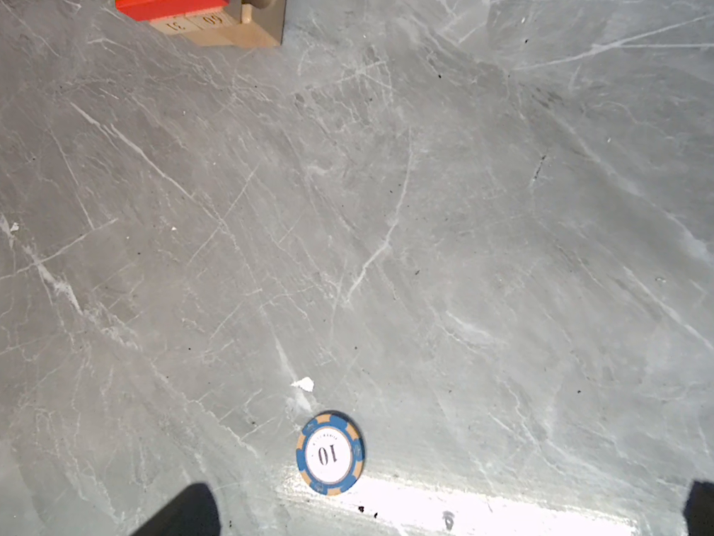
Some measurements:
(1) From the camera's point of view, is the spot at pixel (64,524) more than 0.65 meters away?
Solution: No.
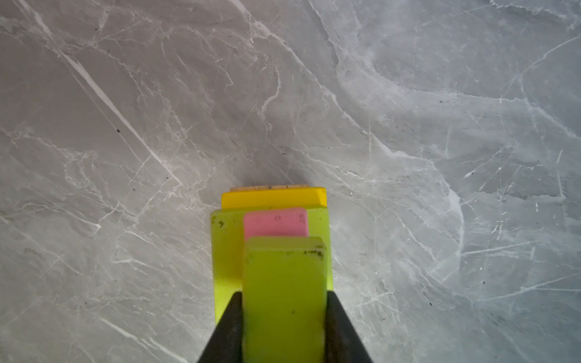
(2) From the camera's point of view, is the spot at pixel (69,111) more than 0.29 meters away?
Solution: No.
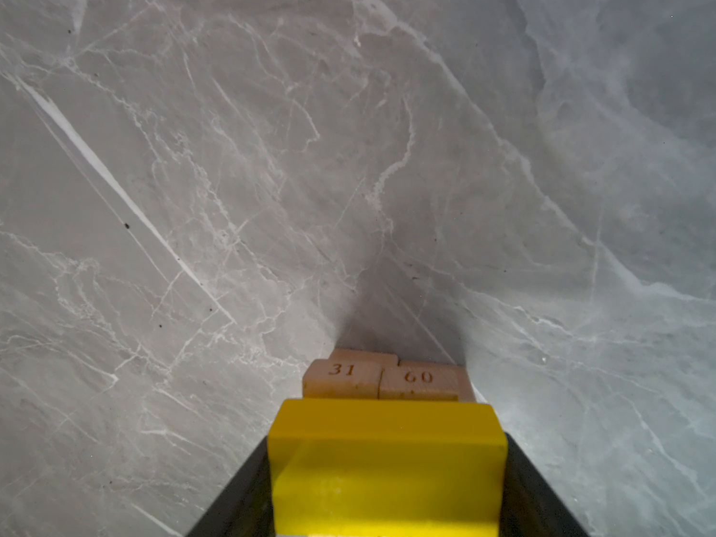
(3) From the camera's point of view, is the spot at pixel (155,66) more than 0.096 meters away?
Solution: Yes.
